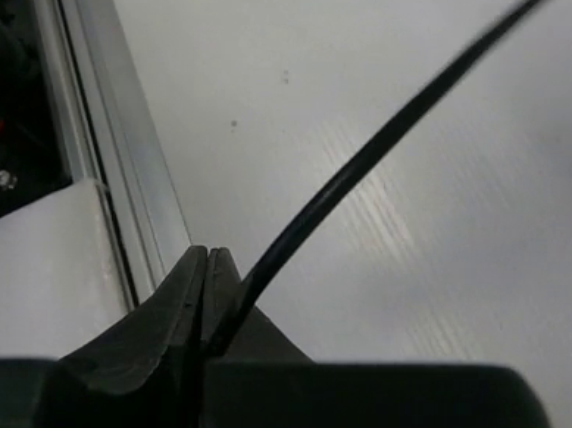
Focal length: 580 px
- Give the depth of the point at [425, 18] relative to the camera.
- 324 millimetres, roughly.
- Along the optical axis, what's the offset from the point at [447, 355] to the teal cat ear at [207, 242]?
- I can't see the teal cat ear here.
- Would the point at [563, 163] be more than 140 millimetres from the camera in this shot?
- yes
